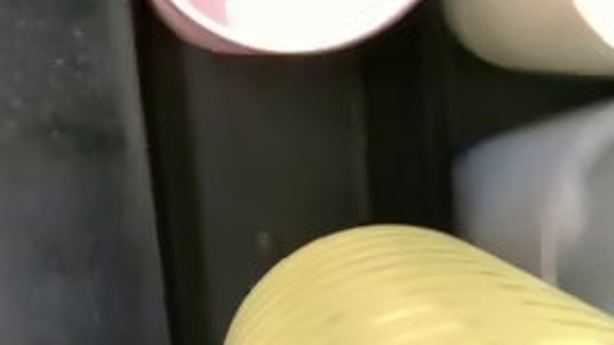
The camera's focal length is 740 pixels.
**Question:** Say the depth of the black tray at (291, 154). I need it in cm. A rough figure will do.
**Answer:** 26 cm

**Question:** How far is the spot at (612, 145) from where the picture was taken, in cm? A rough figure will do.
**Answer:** 21 cm

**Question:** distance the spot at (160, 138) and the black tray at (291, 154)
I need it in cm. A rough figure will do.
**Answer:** 5 cm

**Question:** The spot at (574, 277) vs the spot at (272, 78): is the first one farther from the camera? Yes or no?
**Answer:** No

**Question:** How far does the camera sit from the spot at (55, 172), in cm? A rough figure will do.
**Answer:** 24 cm

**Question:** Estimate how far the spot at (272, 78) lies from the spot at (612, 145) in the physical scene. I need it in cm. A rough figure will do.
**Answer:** 11 cm

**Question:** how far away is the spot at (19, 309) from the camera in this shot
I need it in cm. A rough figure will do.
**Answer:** 24 cm

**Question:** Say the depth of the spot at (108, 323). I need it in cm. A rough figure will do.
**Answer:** 25 cm

